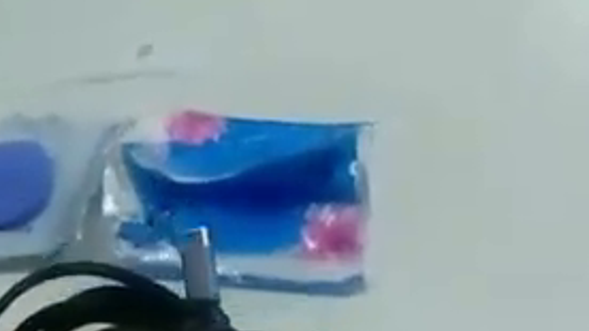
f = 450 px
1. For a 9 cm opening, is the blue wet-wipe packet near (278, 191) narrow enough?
no
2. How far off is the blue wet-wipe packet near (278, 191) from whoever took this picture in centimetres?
22.0 cm
